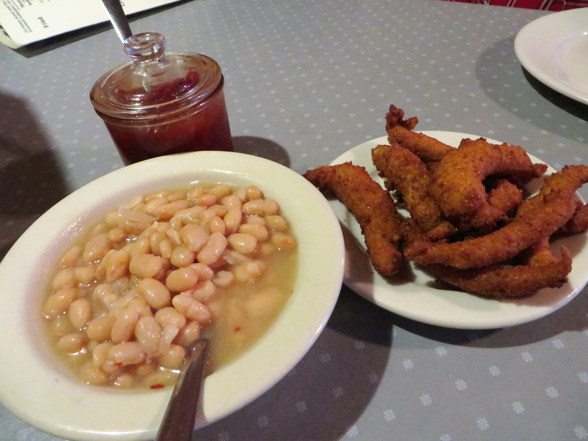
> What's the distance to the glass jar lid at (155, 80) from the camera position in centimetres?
28 centimeters
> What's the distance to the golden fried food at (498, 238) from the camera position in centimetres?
23 centimeters
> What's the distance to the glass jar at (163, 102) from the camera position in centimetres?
27 centimeters
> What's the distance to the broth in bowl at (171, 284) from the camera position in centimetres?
22 centimeters
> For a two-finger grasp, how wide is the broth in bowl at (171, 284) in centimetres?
13 centimeters
